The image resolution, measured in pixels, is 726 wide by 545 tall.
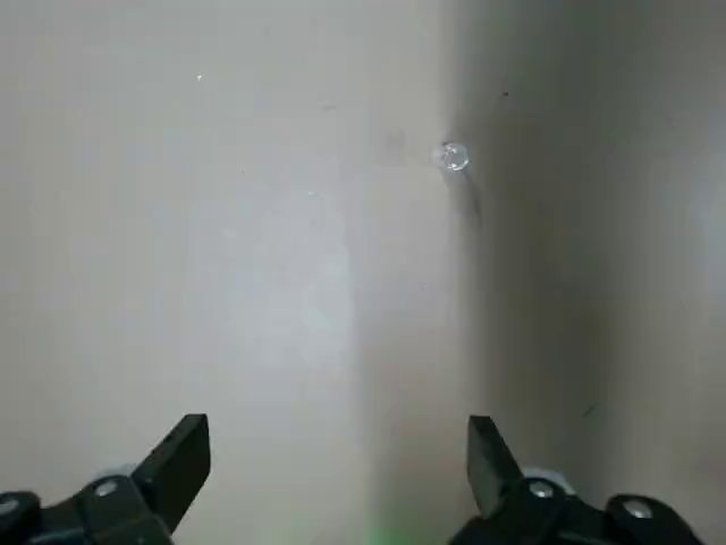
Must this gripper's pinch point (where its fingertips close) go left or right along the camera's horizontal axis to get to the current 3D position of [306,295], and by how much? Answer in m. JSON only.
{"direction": "left", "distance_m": 0.062}

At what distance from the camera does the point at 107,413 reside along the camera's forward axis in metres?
0.607

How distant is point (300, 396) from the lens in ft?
1.888

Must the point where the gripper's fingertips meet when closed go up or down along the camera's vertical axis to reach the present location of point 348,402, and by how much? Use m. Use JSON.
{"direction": "down", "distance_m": 0.110}

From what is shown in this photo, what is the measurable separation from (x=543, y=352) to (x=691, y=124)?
290mm

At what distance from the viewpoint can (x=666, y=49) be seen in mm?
437

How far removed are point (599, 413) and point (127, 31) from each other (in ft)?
2.321

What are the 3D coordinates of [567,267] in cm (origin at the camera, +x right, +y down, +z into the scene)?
(23.3, -1.3, 50.3)

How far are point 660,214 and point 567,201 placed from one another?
10.3 centimetres

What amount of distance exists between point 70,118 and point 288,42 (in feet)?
0.876

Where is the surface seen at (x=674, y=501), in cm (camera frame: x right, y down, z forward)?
(41.0, 29.5, 57.8)

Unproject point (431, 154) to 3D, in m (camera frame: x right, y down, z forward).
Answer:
(0.073, -0.135, 0.481)

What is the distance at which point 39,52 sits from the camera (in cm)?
48.1

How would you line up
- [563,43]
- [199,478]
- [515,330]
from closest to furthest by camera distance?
[199,478], [563,43], [515,330]

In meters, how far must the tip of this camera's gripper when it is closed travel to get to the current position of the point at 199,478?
0.049

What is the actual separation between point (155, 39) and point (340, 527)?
66.5cm

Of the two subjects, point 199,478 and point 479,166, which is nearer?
point 199,478

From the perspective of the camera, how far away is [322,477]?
609 millimetres

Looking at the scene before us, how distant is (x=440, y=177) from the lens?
0.487 metres

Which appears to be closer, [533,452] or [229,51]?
[229,51]

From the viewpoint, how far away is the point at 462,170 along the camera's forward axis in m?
0.483

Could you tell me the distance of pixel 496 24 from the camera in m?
0.441

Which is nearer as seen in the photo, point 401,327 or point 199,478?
point 199,478

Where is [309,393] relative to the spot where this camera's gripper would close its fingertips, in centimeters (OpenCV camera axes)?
(-6.4, 9.9, 41.7)

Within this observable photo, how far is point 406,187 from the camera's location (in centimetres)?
49.2

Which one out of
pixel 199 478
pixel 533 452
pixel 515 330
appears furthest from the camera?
pixel 533 452

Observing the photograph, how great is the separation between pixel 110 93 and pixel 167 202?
131mm
